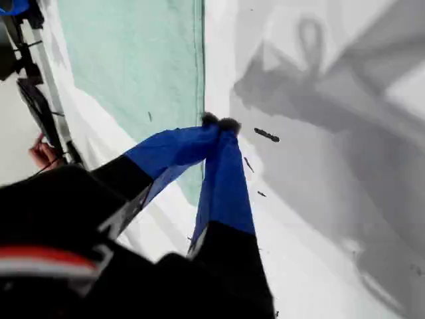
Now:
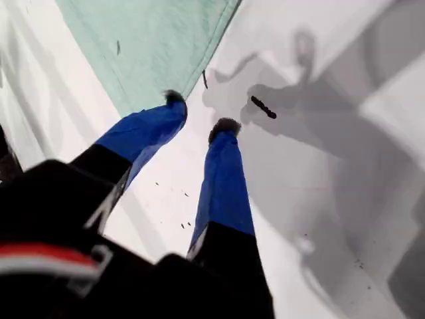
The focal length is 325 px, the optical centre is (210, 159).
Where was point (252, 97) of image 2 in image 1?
[255, 129]
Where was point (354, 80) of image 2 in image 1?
[320, 76]
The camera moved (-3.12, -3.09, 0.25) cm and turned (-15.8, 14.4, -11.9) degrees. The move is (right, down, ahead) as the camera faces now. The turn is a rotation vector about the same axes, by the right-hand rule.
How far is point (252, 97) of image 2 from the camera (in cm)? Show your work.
In image 1: (255, 129)
Lens distortion: small
Without the rotation = (255, 129) rotated by (15.8, -14.4, 11.9) degrees = (189, 36)
Shift in x = 189 - 252 = -63 px
Pixels from centre = 189 - 210 = -21 px
Depth = (focal length * move right - pixels from centre * move ahead) / shift = (325 * (-3.12) - (-21) * 0.25) / (-63) = (-1014 - (-5.25)) / (-63) = -1008.75 / (-63) = 16.0 cm
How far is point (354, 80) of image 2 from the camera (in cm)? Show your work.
In image 1: (320, 76)
Lens distortion: small
Without the rotation = (320, 76) rotated by (15.8, -14.4, 11.9) degrees = (266, -2)
Shift in x = 266 - 354 = -88 px
Pixels from centre = 266 - 210 = 56 px
Depth = (focal length * move right - pixels from centre * move ahead) / shift = (325 * (-3.12) - 56 * 0.25) / (-88) = (-1014 - 14) / (-88) = -1028 / (-88) = 11.7 cm
